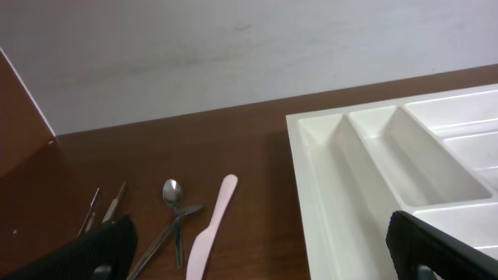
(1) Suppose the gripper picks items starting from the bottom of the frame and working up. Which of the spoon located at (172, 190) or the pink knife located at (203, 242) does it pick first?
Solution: the pink knife
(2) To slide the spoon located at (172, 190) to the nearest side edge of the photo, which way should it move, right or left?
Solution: left
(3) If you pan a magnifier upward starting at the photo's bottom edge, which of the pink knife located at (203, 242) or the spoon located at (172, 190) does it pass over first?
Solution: the pink knife
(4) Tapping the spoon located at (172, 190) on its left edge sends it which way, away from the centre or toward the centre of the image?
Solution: toward the centre
